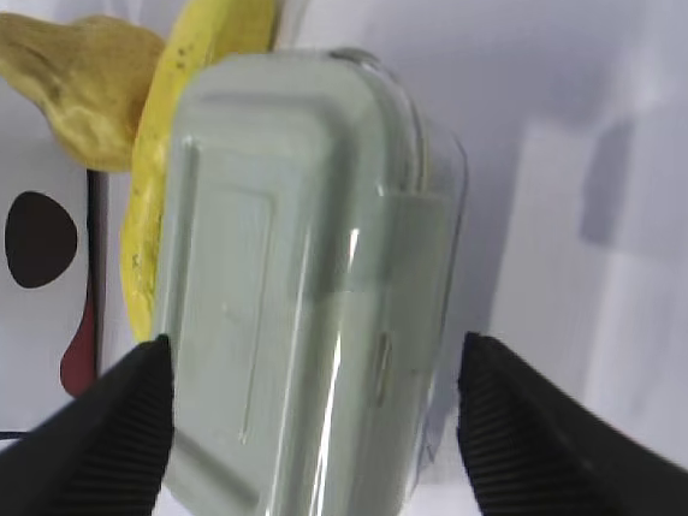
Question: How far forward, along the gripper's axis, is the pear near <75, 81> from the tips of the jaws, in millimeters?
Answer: 178mm

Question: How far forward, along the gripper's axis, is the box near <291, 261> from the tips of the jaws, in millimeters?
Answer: 38mm

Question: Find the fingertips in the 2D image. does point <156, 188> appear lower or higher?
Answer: higher

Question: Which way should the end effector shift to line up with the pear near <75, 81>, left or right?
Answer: left

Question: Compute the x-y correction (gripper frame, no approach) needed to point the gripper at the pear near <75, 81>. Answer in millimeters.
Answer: left: 103mm, up: 32mm

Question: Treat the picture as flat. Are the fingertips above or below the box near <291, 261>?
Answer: below

